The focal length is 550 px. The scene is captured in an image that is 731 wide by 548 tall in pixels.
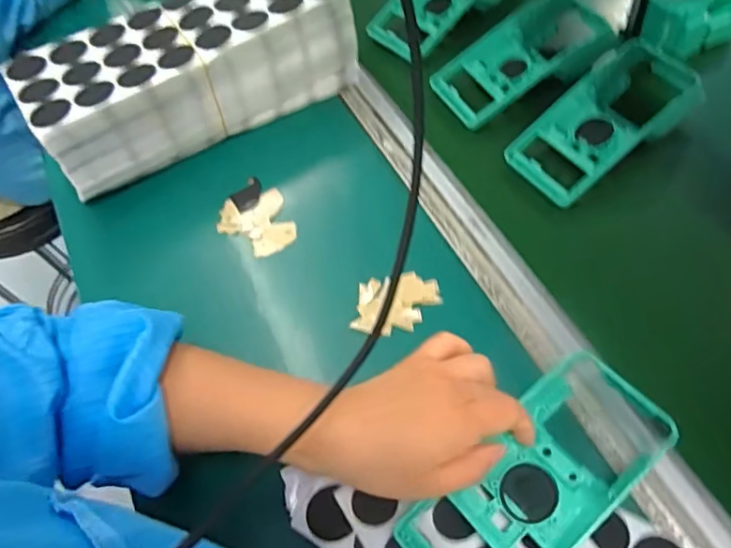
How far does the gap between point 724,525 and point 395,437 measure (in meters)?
0.225

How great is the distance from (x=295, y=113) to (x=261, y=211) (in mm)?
125

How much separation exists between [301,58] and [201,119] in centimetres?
11.4

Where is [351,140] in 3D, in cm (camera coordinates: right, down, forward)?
(-1.1, -13.9, 57.9)

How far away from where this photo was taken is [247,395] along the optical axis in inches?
13.12

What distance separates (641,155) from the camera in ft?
1.639

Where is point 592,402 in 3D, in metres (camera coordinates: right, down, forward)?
(0.165, 0.093, 0.385)

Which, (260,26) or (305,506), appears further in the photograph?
(260,26)

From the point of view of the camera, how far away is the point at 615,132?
0.492 metres

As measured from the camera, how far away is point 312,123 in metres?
0.585

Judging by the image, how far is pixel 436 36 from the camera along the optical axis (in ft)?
2.021

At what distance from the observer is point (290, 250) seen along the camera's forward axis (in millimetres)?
580

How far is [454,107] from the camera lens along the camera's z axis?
1.837 feet

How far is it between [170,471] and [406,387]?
14.5 centimetres

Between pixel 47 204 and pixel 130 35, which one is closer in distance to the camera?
pixel 130 35

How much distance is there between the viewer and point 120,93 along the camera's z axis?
1.620 ft

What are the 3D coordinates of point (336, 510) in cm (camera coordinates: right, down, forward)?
(-1.7, 15.4, 36.1)

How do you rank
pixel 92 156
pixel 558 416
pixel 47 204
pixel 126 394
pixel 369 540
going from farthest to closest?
pixel 47 204
pixel 92 156
pixel 558 416
pixel 369 540
pixel 126 394

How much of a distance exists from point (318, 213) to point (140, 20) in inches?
9.57

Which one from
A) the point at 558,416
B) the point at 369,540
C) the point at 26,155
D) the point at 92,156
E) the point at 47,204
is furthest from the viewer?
the point at 47,204

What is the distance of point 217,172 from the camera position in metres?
0.581

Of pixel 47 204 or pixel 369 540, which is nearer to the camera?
pixel 369 540
